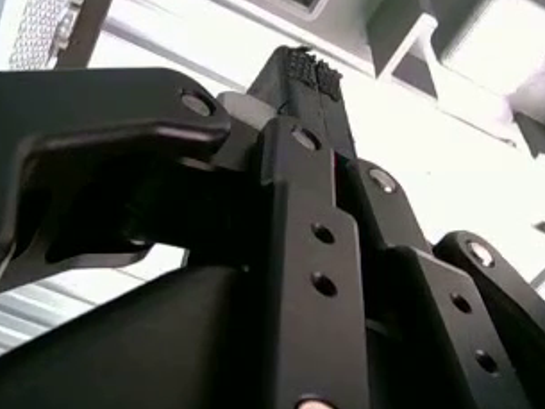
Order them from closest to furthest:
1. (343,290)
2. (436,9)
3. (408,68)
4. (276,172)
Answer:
(343,290) → (276,172) → (436,9) → (408,68)

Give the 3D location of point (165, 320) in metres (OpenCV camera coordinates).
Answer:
(-0.013, 0.014, 0.082)

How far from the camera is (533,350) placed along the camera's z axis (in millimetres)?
115

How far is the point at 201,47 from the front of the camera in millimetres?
373

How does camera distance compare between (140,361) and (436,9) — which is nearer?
(140,361)

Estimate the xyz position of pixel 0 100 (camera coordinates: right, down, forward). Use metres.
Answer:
(-0.036, -0.014, 0.093)

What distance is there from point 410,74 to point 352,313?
10.91 inches

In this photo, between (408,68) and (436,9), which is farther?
(408,68)

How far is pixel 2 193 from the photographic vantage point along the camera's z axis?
0.259 ft

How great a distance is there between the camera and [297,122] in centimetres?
13.4

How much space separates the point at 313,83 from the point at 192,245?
0.061m

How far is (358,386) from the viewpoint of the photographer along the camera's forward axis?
7.8 centimetres

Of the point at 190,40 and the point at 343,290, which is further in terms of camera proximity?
the point at 190,40

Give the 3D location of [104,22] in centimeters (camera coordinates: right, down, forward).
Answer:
(-8.6, -9.4, 36.4)

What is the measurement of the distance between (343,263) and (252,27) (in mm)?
285

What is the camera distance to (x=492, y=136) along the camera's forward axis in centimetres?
40.6

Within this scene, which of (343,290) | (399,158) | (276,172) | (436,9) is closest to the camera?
(343,290)

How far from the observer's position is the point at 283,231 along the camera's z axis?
96mm

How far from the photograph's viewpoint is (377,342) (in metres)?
0.102

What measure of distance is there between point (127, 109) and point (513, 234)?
384 millimetres

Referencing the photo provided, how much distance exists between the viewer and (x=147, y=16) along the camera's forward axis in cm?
36.2

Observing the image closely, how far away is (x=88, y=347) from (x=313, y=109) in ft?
0.290

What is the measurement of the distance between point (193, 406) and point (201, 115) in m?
0.057
